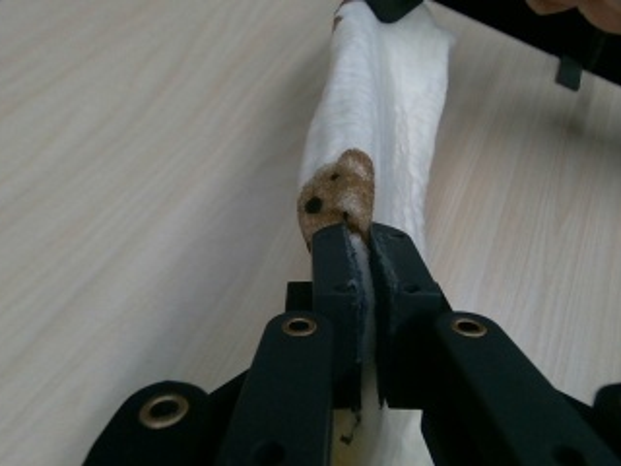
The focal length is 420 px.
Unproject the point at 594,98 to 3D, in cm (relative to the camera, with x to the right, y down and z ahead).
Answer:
(25.4, -12.1, 36.8)

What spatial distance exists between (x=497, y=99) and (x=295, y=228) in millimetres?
217

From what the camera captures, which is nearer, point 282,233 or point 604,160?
point 282,233

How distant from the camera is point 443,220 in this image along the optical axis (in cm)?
26.7

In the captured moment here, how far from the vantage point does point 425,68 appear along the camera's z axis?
0.208 metres

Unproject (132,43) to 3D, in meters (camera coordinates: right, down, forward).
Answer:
(-0.129, -0.137, 0.307)

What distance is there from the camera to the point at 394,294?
0.260 ft

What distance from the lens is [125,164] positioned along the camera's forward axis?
251mm

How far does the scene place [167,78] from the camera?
294mm

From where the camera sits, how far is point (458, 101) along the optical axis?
0.333 m

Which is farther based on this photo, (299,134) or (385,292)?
(299,134)

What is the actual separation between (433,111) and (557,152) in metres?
0.182

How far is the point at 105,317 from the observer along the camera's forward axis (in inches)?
7.97

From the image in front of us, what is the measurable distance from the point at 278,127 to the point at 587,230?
0.223 meters

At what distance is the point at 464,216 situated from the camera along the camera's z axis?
0.271 metres

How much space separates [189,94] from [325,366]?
0.878 feet

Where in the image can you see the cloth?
(385, 107)

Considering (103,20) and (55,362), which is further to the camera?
(103,20)
